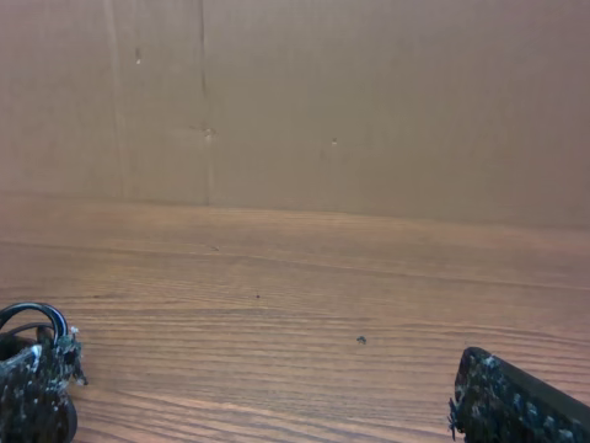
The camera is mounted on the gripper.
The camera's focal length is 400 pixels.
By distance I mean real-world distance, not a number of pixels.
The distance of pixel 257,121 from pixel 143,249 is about 24.8 centimeters.
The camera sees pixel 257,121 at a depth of 59.0 centimeters.
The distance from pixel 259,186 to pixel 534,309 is 39.1 centimeters.
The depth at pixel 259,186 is 63.0 centimeters.
